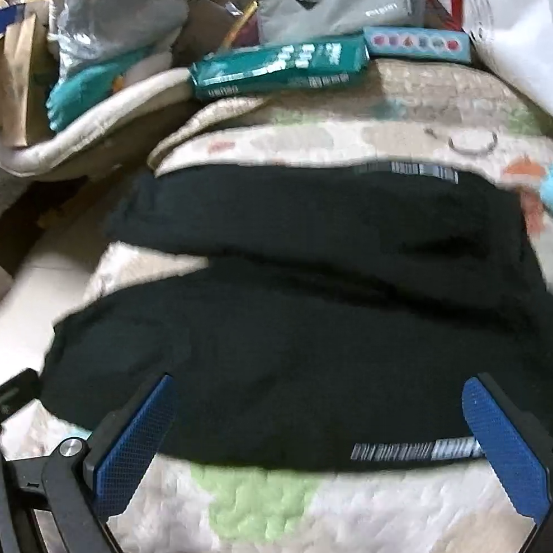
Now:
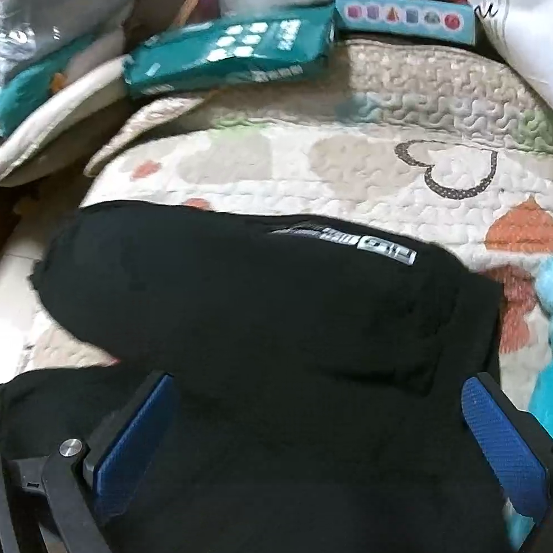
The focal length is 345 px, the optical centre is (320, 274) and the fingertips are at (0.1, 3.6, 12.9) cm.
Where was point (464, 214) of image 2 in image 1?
[481, 164]
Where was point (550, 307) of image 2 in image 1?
out of view
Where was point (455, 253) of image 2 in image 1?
[484, 175]
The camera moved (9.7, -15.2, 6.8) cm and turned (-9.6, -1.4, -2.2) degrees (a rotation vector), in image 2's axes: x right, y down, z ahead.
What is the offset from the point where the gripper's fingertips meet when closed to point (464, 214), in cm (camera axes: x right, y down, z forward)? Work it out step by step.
Same point in image 1: (481, 164)
Lens distortion: too large to triangulate
Estimated depth ~ 32.1 cm
Right of the camera ~ 14.4 cm
Down from the camera ~ -6.0 cm
From the fingertips = (right, down, depth) - fingertips = (14.4, -6.0, 32.1) - (0.1, 3.6, 12.9) = (14.3, -9.6, 19.2) cm
Between the fingers? no
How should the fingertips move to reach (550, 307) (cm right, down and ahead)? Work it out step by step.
Same point in image 1: out of view, so can't triangulate
Estimated depth ~ 24.8 cm
Right of the camera ~ 19.8 cm
Down from the camera ~ 2.9 cm
From the fingertips = (right, down, depth) - fingertips = (19.8, 2.9, 24.8) - (0.1, 3.6, 12.9) = (19.7, -0.7, 11.9) cm
Between the fingers? no
